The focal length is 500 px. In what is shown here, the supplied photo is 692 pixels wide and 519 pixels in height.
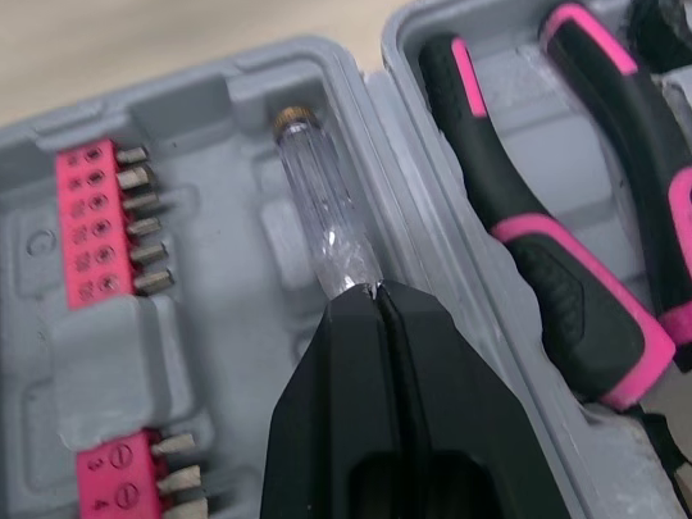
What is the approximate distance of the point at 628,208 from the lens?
0.420 feet

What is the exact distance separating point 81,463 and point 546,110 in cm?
14.5

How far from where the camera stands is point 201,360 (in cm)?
12.0

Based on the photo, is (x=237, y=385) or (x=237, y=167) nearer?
(x=237, y=385)

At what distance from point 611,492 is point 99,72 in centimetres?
18.9

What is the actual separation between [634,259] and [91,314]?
0.130 metres

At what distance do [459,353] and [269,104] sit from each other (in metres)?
0.095

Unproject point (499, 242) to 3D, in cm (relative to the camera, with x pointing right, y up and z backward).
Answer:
(3.6, 0.4, -12.0)

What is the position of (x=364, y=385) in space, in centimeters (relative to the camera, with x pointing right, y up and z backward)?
(0.2, -1.6, -6.6)

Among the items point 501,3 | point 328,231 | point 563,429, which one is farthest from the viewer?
point 501,3

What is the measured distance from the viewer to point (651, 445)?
0.338 ft

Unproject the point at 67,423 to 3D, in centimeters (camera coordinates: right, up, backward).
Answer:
(-6.1, -3.6, -10.8)

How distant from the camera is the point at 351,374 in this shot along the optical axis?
0.067 metres

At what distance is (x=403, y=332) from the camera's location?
76 mm

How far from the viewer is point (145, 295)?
4.91 inches

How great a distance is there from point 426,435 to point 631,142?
0.351ft

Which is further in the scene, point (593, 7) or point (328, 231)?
point (593, 7)

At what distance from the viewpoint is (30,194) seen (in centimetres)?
14.3

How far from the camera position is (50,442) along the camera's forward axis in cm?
11.9

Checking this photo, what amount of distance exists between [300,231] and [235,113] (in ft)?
0.136

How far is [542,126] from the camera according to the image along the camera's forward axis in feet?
0.456

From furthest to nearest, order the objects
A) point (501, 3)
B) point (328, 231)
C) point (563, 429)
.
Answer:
point (501, 3) → point (328, 231) → point (563, 429)

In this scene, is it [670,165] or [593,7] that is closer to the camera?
[670,165]
